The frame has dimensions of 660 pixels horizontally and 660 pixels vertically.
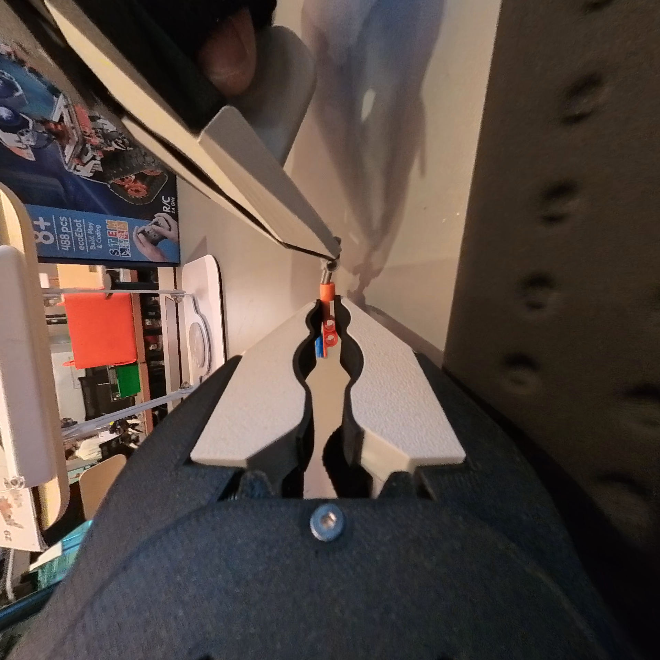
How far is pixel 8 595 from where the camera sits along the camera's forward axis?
1.43m

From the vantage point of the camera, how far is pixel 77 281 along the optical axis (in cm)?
159.8

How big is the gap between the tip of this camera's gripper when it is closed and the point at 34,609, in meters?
1.15

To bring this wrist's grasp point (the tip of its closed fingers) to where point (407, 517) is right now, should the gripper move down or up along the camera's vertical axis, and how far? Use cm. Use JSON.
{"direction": "down", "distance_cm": 4.9}

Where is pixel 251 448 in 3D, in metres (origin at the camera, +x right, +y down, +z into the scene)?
(-0.019, 0.028, 0.065)

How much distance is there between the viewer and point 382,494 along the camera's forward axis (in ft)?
0.19

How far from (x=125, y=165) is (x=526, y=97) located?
1.546ft

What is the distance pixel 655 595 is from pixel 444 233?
112 millimetres

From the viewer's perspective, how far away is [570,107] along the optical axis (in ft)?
0.21

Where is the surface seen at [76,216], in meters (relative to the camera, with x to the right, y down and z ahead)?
(-0.322, -0.145, 0.351)

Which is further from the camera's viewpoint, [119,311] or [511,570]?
[119,311]

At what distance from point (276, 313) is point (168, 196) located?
333 mm

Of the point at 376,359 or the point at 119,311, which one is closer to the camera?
the point at 376,359

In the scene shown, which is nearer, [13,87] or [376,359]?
[376,359]

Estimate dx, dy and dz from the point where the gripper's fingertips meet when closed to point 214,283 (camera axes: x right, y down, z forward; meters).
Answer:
(-0.134, -0.038, 0.168)

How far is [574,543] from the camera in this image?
7.1 cm

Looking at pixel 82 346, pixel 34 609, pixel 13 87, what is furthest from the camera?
pixel 82 346

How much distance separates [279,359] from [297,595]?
6.1cm

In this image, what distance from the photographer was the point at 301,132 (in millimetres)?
176

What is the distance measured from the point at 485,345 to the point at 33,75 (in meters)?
0.52

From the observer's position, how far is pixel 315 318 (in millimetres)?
119

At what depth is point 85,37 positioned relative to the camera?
2.76 inches

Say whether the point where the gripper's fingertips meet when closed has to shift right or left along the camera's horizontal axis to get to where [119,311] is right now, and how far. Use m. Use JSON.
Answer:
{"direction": "left", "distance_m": 1.125}

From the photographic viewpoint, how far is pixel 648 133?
56 millimetres

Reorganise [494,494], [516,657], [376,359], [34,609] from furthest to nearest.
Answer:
[34,609] → [376,359] → [494,494] → [516,657]

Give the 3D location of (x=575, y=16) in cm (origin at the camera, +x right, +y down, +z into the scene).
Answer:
(5.6, -7.1, 6.3)

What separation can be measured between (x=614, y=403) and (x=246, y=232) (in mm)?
258
